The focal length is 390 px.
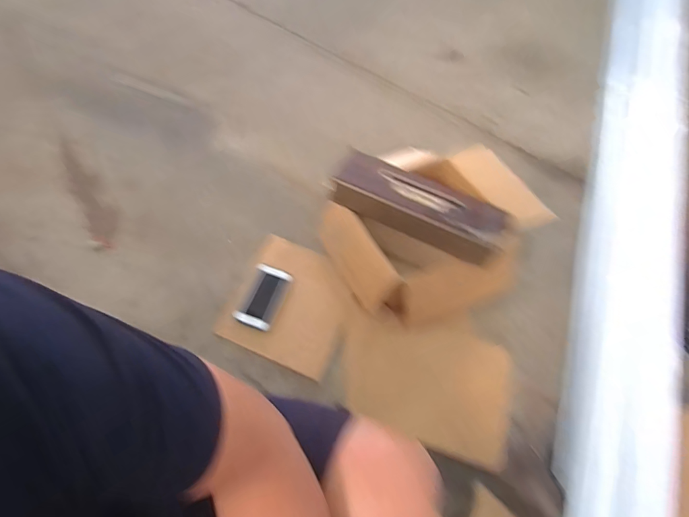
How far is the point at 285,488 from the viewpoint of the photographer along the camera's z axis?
31.0 cm

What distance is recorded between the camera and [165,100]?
1237mm

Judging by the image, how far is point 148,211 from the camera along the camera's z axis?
40.28 inches

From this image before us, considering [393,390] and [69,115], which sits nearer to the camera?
[393,390]

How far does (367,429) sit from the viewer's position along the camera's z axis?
0.39 meters

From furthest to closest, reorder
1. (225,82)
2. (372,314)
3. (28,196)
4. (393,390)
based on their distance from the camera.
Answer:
1. (225,82)
2. (28,196)
3. (372,314)
4. (393,390)

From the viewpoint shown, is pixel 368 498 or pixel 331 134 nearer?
pixel 368 498

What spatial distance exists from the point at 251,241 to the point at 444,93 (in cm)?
83.5

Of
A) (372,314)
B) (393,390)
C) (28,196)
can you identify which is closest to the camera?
(393,390)

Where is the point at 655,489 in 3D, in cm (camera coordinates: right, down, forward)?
(43.9, 33.0, 59.9)

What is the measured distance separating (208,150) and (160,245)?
1.083ft

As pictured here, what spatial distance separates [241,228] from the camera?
102.5 cm

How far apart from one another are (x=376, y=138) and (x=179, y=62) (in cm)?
83.5

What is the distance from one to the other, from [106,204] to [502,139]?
1189 millimetres

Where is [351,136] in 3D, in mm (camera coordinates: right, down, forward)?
(18, -378, 1219)

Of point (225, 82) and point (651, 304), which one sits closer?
point (651, 304)

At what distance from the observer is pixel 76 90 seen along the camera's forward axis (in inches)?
51.96

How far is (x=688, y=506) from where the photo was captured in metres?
0.78

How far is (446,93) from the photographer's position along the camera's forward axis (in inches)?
52.78

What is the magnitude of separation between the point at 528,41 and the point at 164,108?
4.503ft

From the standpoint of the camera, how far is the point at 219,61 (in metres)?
1.45

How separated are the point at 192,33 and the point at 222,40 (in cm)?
12.9

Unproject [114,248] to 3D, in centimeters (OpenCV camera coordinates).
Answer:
(-59.4, -2.4, 95.0)
